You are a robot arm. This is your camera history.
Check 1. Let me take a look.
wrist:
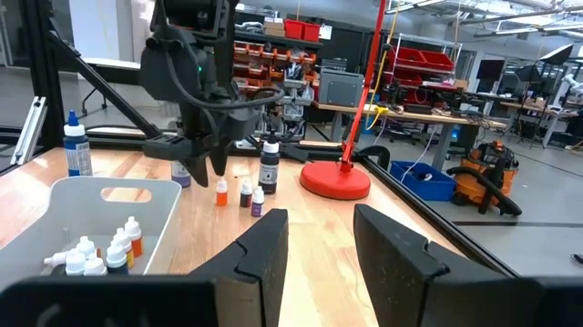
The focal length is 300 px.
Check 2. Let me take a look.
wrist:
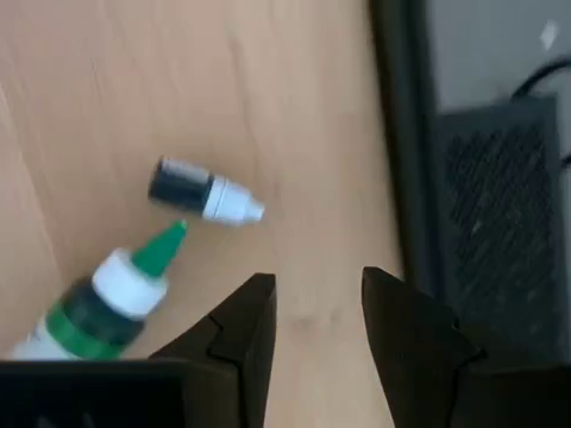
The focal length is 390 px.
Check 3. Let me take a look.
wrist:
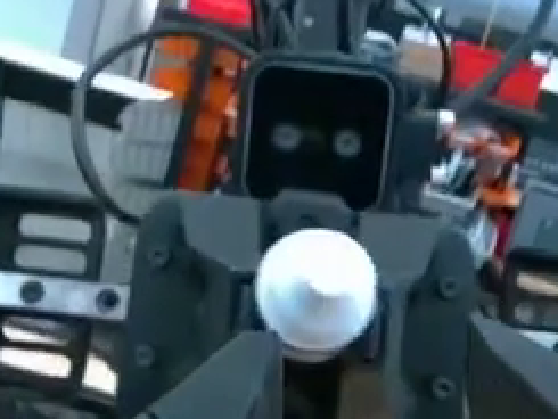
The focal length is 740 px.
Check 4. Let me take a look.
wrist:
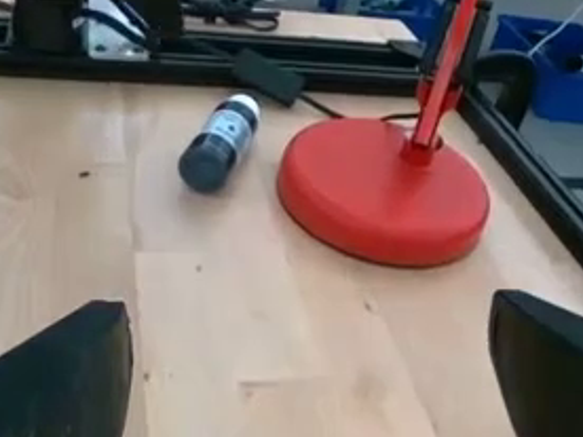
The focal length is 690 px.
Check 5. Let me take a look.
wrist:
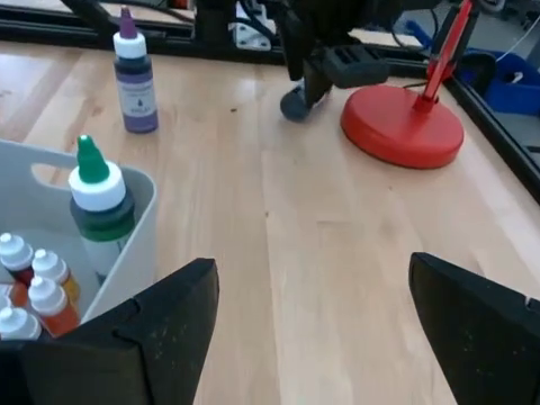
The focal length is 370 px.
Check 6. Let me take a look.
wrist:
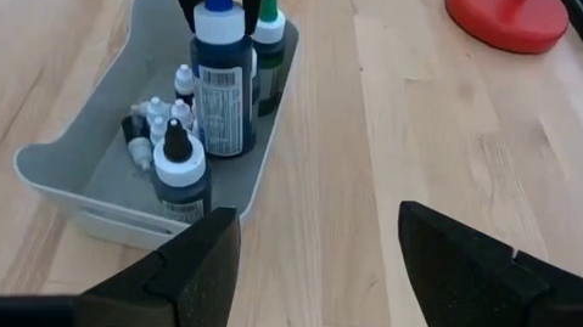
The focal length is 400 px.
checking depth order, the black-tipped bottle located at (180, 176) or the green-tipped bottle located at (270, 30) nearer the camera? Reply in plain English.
The black-tipped bottle is closer.
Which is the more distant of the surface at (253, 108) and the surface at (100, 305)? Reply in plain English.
It's the surface at (253, 108).
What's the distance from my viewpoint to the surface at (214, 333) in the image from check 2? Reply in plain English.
6.5 cm.
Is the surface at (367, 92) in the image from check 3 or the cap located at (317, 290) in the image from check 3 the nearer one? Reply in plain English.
Looks like the cap located at (317, 290) in the image from check 3.
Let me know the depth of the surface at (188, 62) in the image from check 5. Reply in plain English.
About 51.2 cm from the camera.
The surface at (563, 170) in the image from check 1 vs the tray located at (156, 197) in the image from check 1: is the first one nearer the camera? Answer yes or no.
no
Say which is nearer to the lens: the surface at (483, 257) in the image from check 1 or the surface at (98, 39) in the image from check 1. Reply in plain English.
Looks like the surface at (483, 257) in the image from check 1.
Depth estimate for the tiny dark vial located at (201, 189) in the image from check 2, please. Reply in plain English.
It's roughly 14.8 cm from the lens.
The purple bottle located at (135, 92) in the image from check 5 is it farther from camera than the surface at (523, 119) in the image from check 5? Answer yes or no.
no
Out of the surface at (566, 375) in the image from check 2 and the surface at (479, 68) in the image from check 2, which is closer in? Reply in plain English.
That's the surface at (566, 375) in the image from check 2.
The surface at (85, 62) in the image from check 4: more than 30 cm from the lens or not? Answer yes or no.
yes
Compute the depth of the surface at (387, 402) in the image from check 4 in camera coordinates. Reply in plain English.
Somewhere near 34.7 cm.
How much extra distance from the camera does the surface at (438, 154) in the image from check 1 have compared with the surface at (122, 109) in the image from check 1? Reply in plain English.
It's 245.0 cm farther away.
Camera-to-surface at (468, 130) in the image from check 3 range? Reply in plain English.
Around 211.4 cm.
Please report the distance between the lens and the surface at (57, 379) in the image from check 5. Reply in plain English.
It's 3.9 cm away.
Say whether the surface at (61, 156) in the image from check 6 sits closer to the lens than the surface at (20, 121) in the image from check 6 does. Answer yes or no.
yes
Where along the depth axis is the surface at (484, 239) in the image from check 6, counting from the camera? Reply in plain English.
Around 8.1 cm.
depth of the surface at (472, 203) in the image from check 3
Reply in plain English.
214.0 cm from the camera.
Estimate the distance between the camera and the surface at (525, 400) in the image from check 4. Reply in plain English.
Looks like 9.7 cm.
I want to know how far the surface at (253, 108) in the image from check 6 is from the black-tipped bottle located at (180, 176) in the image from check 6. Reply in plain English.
Estimated: 9.6 cm.
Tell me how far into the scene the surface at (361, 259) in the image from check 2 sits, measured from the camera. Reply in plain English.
The camera is 18.3 cm from the surface at (361, 259) in the image from check 2.
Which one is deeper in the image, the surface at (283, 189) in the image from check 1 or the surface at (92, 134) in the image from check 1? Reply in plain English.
The surface at (92, 134) in the image from check 1.
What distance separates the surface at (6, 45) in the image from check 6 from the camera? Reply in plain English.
It's 36.0 cm away.
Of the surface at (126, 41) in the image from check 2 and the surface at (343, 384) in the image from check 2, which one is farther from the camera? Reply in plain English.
The surface at (343, 384) in the image from check 2 is the more distant one.
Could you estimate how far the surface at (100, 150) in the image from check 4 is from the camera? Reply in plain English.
Close to 47.0 cm.
